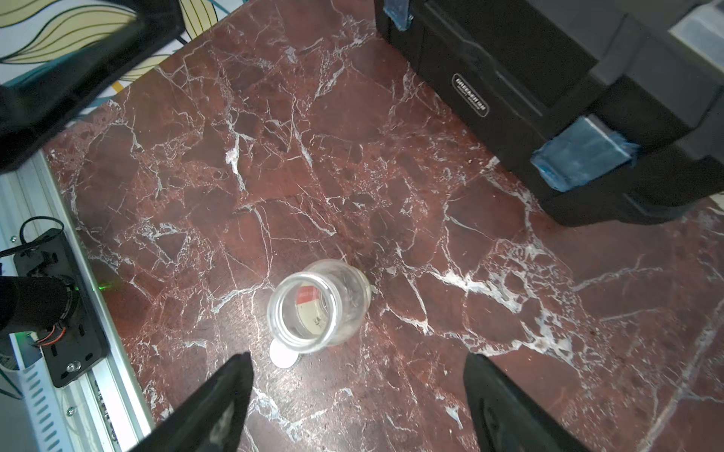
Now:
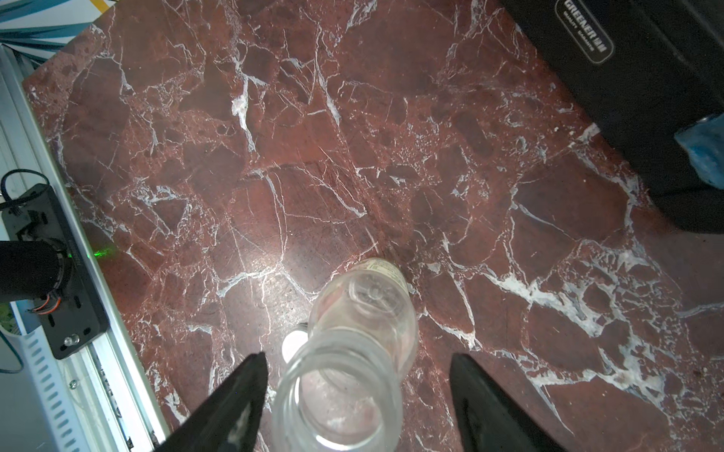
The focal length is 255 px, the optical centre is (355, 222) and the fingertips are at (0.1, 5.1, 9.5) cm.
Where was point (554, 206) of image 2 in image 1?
[475, 216]
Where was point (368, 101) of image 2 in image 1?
[333, 148]
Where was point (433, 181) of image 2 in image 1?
[386, 204]
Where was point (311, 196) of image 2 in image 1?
[291, 222]
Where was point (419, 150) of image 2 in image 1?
[373, 182]
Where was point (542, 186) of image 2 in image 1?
[464, 202]
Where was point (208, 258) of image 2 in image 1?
[204, 280]
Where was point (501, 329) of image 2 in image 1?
[447, 314]
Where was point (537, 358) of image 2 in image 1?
[476, 335]
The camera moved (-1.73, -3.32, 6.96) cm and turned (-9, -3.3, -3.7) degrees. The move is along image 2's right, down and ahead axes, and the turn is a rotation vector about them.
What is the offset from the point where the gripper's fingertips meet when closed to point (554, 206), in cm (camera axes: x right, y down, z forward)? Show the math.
Same point in image 1: (475, 216)
Lens distortion: small
Corrected for the turn = (475, 216) rotated by (9, 3.3, 3.7) degrees = (497, 183)
Disparity in x = 497 - 554 = -57 px
Pixels from centre = 497 - 355 = 142 px
Depth = (focal length × move right - pixels from centre × move ahead) / disparity = (255 × (-1.73) - 142 × 6.96) / (-57) = (-441.15 - 988.32) / (-57) = -1429.47 / (-57) = 25.1 cm
Right of the camera = (x - centre x) × depth / focal length = (554 - 355) × 25.1 / 255 = 19.6 cm
Down from the camera = (y - centre y) × depth / focal length = (206 - 222) × 25.1 / 255 = -1.6 cm
Offset = (right, down, depth) - fingertips = (19.6, -1.6, 25.1) - (0.1, 5.1, 9.5) = (19.5, -6.7, 15.6) cm
Between the fingers? no
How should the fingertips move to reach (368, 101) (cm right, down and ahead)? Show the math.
Same point in image 1: (333, 148)
Lens distortion: small
Corrected for the turn = (333, 148) rotated by (9, 3.3, 3.7) degrees = (353, 102)
Disparity in x = 353 - 368 = -15 px
Pixels from centre = 353 - 355 = -2 px
Depth = (focal length × move right - pixels from centre × move ahead) / disparity = (255 × (-1.73) - (-2) × 6.96) / (-15) = (-441.15 - (-13.92)) / (-15) = -427.23 / (-15) = 28.5 cm
Right of the camera ≈ 1.4 cm
Down from the camera ≈ -12.7 cm
Offset = (right, down, depth) - fingertips = (1.4, -12.7, 28.5) - (0.1, 5.1, 9.5) = (1.3, -17.8, 19.0) cm
Between the fingers? no
